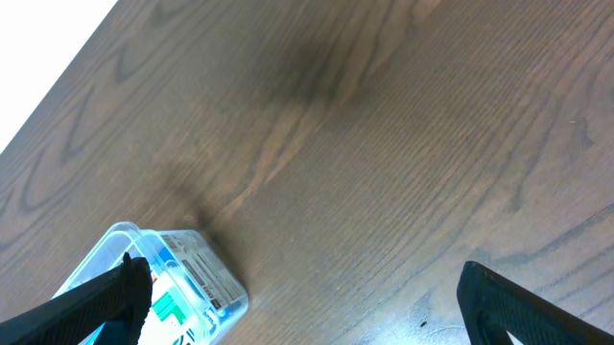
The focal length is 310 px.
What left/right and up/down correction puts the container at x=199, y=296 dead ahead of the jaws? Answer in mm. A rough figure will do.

Roughly 94 mm to the left and 143 mm down.

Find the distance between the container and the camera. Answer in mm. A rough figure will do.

274 mm.

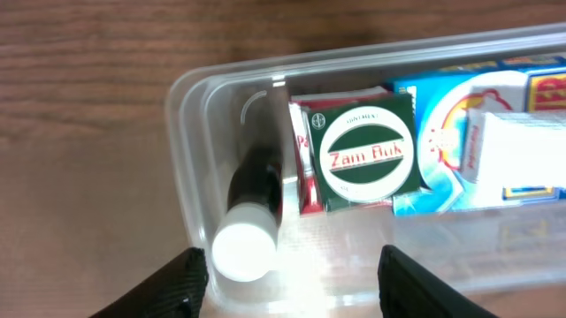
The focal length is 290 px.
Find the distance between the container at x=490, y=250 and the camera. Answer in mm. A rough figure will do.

263 mm.

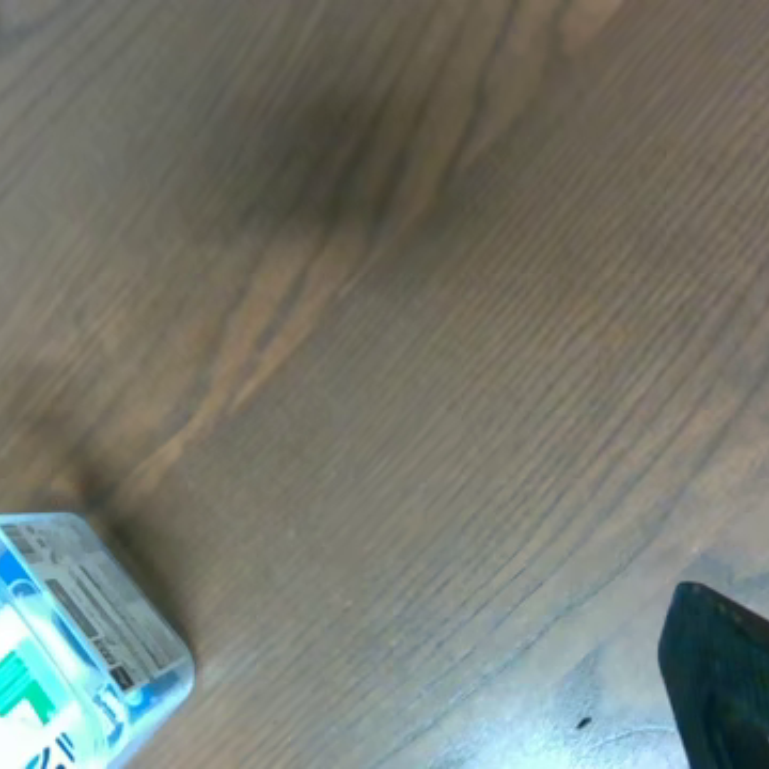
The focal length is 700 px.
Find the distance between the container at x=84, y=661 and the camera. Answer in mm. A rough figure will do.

272 mm.

